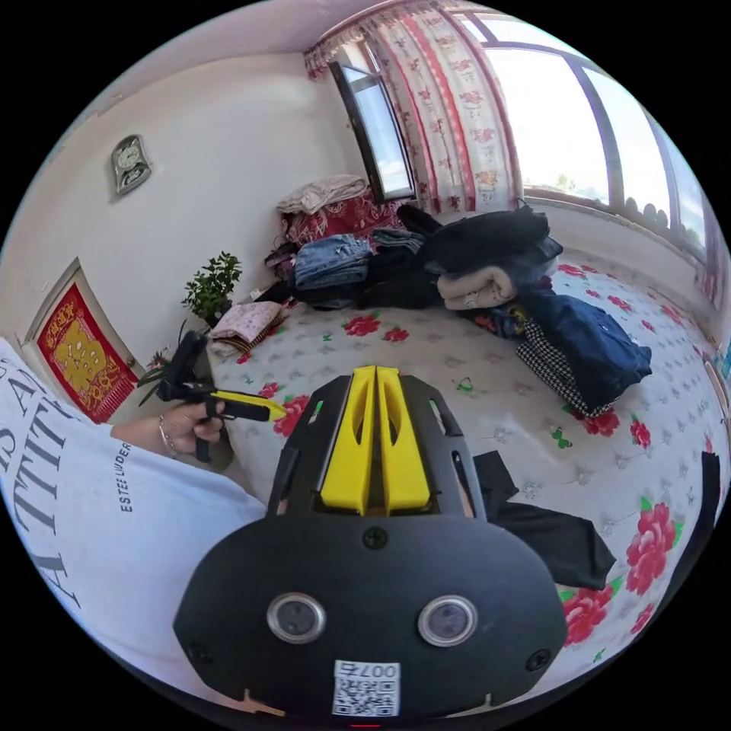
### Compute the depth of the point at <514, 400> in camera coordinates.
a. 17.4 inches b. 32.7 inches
a. 17.4 inches

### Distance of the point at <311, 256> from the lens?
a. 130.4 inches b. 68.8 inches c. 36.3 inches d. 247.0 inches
c. 36.3 inches

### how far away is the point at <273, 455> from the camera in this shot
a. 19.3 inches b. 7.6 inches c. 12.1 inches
a. 19.3 inches

